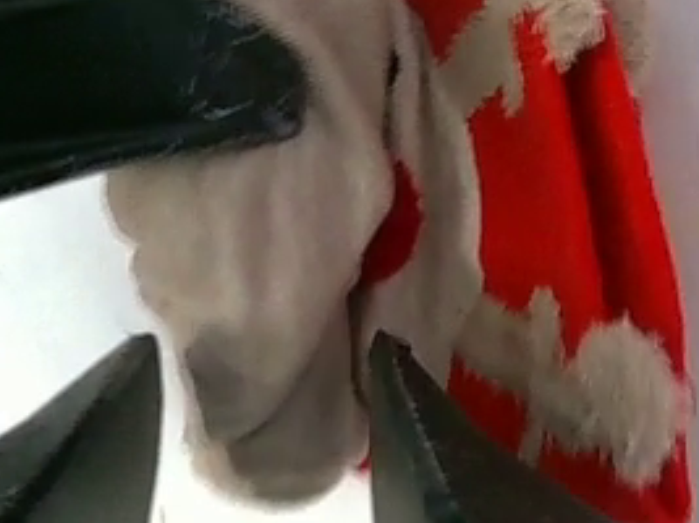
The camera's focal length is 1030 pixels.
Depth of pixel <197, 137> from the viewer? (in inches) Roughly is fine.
roughly 5 inches

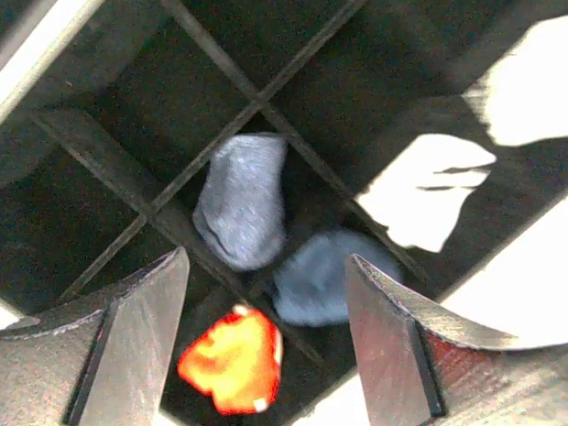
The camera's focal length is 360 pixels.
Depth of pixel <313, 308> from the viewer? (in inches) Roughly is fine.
roughly 9 inches

